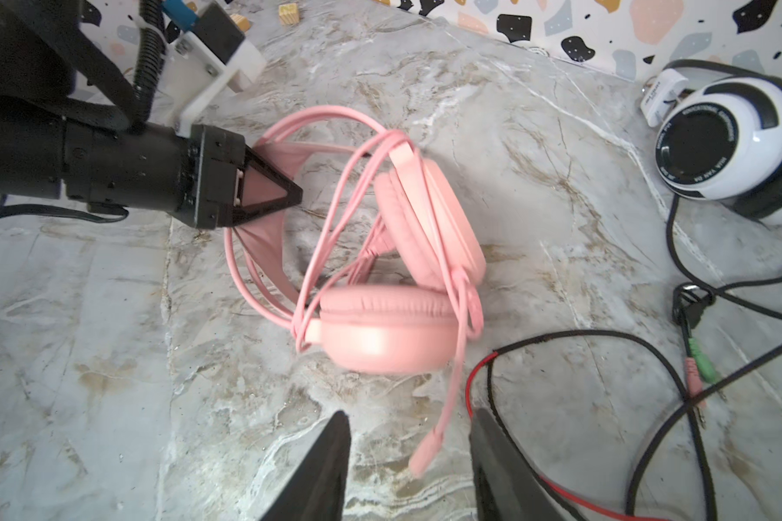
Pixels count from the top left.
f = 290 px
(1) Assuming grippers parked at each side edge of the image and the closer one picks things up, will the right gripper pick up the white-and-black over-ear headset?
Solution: yes
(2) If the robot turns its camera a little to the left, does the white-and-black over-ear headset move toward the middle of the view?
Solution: no
